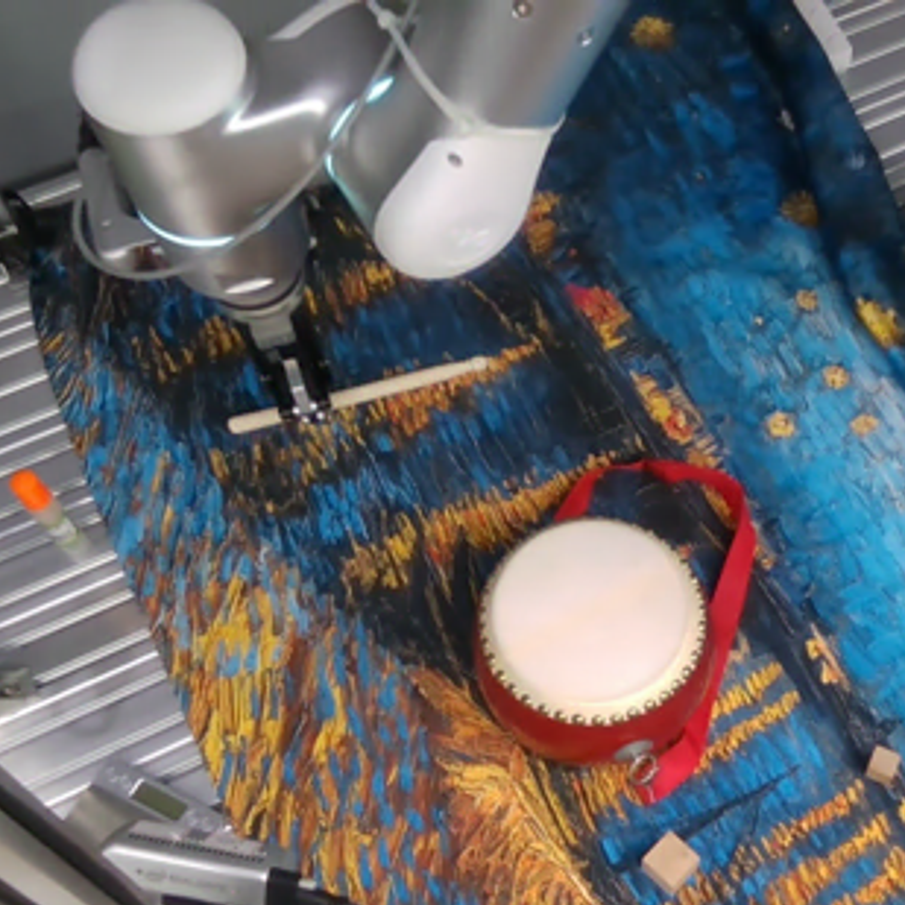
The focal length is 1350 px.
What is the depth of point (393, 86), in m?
0.764
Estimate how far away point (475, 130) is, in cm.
73.8
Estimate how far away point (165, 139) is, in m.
0.759
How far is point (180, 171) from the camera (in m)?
0.786
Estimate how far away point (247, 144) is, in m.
0.785
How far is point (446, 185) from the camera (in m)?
0.757
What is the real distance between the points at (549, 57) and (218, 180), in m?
0.227
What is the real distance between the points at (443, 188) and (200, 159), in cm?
14.8
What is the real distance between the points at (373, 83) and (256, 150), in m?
0.081
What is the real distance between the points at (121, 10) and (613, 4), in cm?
26.6
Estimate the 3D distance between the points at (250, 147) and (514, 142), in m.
0.162
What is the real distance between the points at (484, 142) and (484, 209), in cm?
4.8
